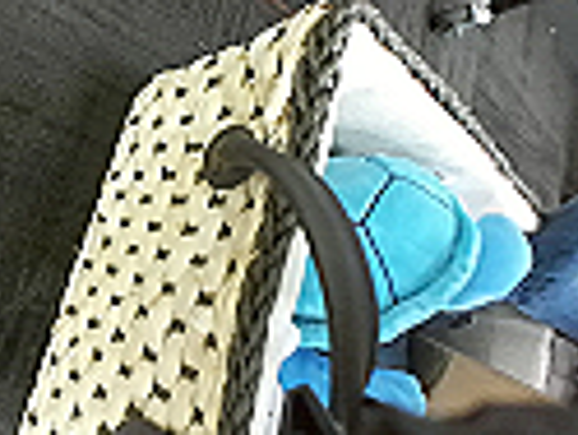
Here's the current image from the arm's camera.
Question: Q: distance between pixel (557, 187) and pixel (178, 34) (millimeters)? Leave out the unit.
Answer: 1517

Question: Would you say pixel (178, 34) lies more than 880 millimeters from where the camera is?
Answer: no

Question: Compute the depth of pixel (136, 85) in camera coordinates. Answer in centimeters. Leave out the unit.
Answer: 44.8

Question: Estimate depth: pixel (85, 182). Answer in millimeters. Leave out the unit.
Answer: 406

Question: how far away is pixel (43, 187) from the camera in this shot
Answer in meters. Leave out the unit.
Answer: 0.378

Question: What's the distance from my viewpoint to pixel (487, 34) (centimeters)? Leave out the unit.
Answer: 112.0

